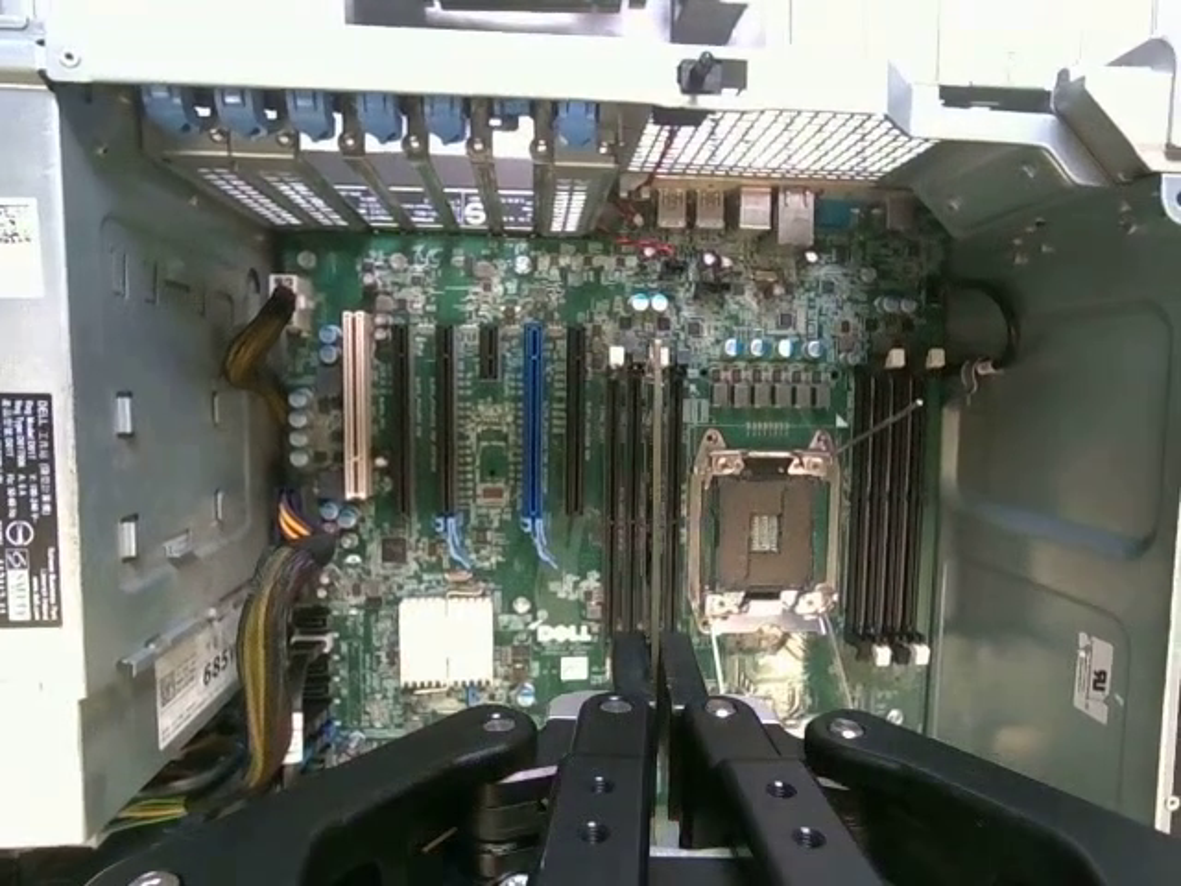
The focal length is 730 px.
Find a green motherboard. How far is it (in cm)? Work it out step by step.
Location: (560, 392)
Opposite edges: (298, 496), (847, 464)
Span in pixels = sqrt((847 - 298)^2 + (496 - 464)^2) = 550 px
Physical span: about 26.9 cm
Distance from the camera = focal length * physical span / span in pixels = 730 * 26.9 / 550 = 35.7 cm
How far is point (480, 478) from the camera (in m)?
0.353
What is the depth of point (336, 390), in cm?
34.3
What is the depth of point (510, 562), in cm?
35.8
